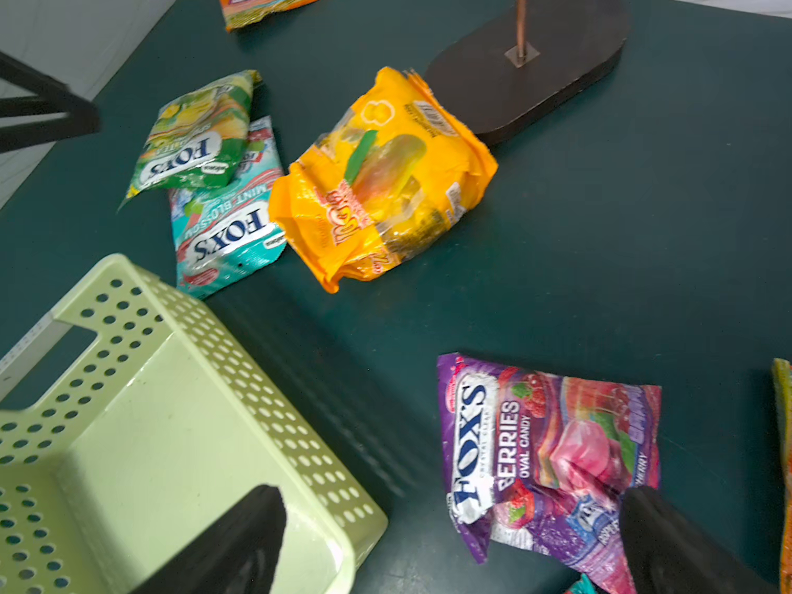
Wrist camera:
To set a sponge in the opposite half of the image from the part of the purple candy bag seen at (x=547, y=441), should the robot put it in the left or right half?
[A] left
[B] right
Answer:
A
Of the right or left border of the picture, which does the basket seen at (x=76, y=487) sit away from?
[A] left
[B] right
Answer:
B
